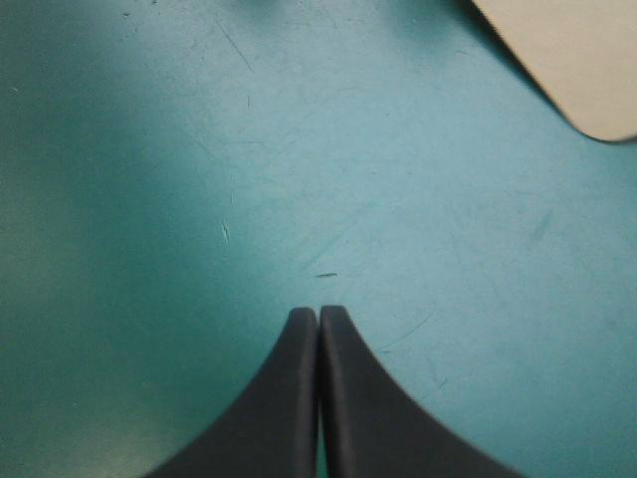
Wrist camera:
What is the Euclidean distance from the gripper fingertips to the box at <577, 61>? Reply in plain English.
About 21.1 cm from the box at <577, 61>.
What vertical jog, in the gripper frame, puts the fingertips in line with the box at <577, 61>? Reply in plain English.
You'd move 5.6 cm up.
